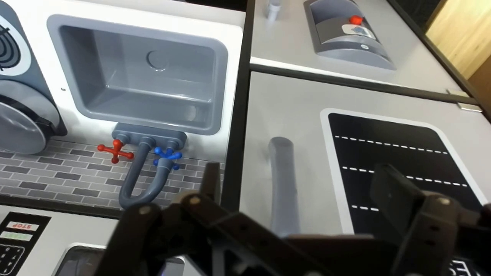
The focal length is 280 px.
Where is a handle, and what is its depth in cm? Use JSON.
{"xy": [284, 188], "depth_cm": 18.6}
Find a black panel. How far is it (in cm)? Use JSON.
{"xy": [406, 158], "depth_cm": 25.7}
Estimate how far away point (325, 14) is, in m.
0.466
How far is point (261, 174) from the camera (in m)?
0.225
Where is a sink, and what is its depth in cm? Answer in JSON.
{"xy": [145, 84], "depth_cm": 53.8}
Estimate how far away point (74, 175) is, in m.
0.516
